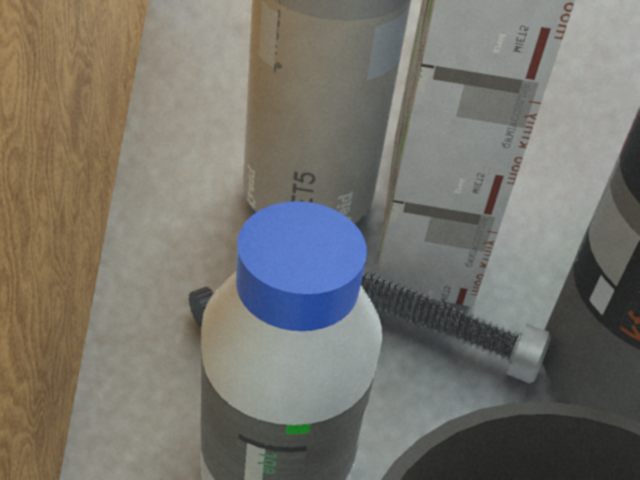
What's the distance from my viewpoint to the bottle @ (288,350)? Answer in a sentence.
The camera is 8.2 inches from the bottle @ (288,350).
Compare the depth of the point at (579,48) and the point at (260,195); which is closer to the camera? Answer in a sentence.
Pretty sure it's the point at (260,195).
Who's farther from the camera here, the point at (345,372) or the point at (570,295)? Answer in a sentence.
The point at (570,295), it's more distant.
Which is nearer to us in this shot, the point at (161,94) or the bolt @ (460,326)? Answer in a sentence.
It's the bolt @ (460,326).
